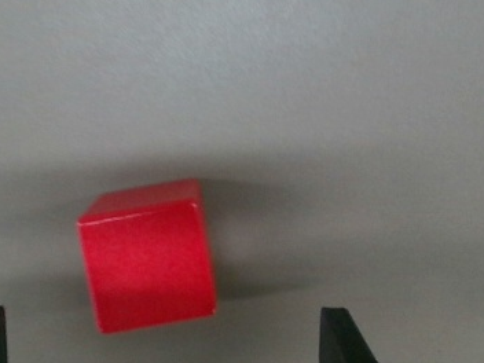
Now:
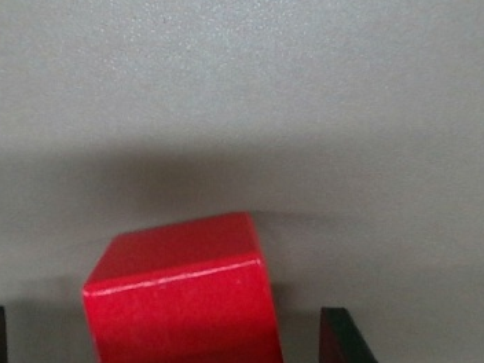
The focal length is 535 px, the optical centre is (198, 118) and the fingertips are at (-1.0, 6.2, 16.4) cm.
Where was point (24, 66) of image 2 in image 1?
[36, 71]
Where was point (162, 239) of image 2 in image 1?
[133, 194]
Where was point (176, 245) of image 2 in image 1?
[142, 197]
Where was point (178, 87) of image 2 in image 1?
[148, 88]
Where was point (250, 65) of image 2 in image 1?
[199, 73]
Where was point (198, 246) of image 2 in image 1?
[157, 196]
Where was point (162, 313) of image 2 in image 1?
[131, 239]
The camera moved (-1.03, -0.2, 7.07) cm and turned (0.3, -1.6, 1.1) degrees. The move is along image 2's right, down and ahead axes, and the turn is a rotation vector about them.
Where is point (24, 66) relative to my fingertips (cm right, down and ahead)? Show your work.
Same point in image 1: (36, 71)
Lens distortion: small
Without the rotation = (36, 71) rotated by (-0.3, 1.6, -1.1) degrees = (51, 77)
Disparity in x = 51 - 24 = 27 px
Pixels from centre = 51 - 198 = -147 px
Depth = (focal length · move right - pixels from centre · move ahead) / disparity = (535 · (-1.03) - (-147) · 7.07) / 27 = (-551.05 - (-1039.29)) / 27 = 488.24 / 27 = 18.1 cm
Right of the camera = (x - centre x) · depth / focal length = (24 - 198) · 18.1 / 535 = -5.9 cm
Down from the camera = (y - centre y) · depth / focal length = (66 - 118) · 18.1 / 535 = -1.8 cm
Offset = (right, down, depth) - fingertips = (-5.9, -1.8, 18.1) - (-1.0, 6.2, 16.4) = (-4.9, -8.0, 1.7) cm
Between the fingers? no
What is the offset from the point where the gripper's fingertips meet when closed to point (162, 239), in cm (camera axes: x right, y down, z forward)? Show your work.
Same point in image 1: (133, 194)
Lens distortion: small
Without the rotation = (133, 194) rotated by (-0.3, 1.6, -1.1) degrees = (150, 198)
Disparity in y = 198 - 239 = -41 px
Pixels from centre = 198 - 118 = 80 px
Depth = (focal length · move down - pixels from centre · move ahead) / disparity = (535 · (-0.2) - 80 · 7.07) / (-41) = (-107 - 565.6) / (-41) = -672.6 / (-41) = 16.4 cm
Right of the camera = (x - centre x) · depth / focal length = (162 - 198) · 16.4 / 535 = -1.1 cm
Down from the camera = (y - centre y) · depth / focal length = (239 - 118) · 16.4 / 535 = 3.7 cm
Offset = (right, down, depth) - fingertips = (-1.1, 3.7, 16.4) - (-1.0, 6.2, 16.4) = (-0.1, -2.5, 0.0) cm
Between the fingers? no
